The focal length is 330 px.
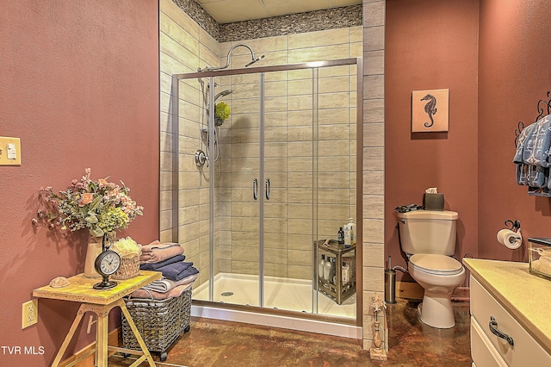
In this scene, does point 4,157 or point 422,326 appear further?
point 422,326

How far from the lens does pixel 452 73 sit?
3.11 meters

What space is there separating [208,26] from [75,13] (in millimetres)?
1836

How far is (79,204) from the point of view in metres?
1.73

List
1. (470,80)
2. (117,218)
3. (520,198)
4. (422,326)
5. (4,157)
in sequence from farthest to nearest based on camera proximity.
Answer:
(470,80) → (422,326) → (520,198) → (117,218) → (4,157)

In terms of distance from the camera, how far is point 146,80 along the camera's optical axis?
2.51m

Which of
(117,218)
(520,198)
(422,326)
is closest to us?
(117,218)

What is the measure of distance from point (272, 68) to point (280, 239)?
1.45 meters

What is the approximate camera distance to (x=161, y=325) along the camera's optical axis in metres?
2.09

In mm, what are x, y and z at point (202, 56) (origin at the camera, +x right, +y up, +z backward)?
(-745, 1300, -3385)

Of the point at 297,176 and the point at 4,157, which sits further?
the point at 297,176

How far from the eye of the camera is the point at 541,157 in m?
1.60

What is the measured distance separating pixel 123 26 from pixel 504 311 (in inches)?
104

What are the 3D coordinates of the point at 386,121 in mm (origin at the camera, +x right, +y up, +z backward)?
(1090, 607, -3260)

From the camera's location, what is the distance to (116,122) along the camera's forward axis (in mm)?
2215

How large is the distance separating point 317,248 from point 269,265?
1.53 ft

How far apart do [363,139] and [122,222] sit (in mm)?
1601

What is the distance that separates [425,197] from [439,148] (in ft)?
1.62

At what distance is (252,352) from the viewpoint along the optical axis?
2.18m

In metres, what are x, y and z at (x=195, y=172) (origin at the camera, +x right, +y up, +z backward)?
(-0.71, 0.10, -2.93)

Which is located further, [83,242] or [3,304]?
[83,242]

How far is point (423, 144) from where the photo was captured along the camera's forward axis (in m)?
3.18

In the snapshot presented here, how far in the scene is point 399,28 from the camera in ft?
10.5
